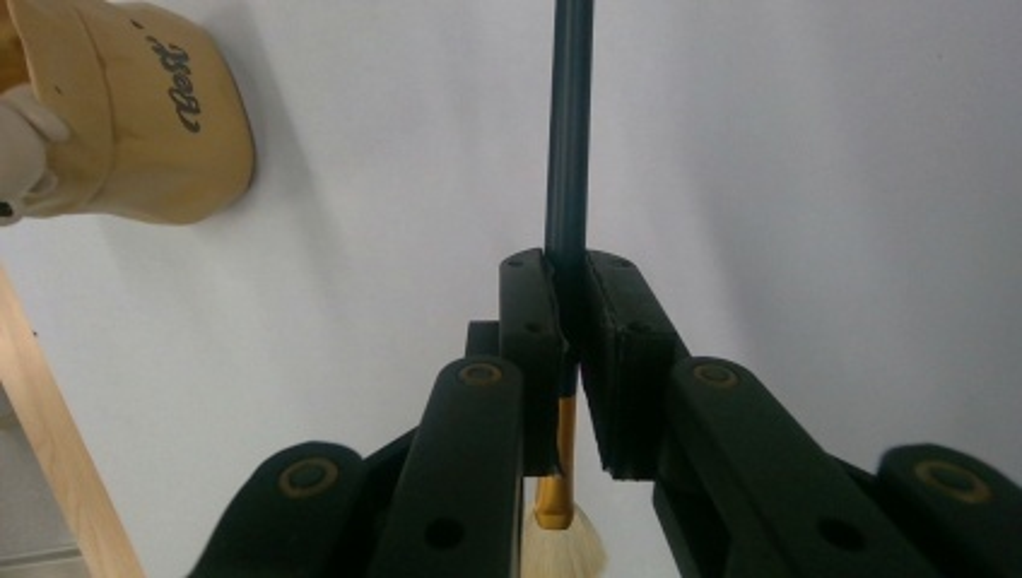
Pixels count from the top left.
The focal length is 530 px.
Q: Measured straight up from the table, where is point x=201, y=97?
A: 25 mm
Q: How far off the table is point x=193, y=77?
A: 26 mm
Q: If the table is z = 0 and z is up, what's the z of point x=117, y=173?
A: 58 mm
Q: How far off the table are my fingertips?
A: 76 mm
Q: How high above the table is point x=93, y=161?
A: 66 mm
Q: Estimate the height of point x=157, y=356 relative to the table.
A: 0 mm
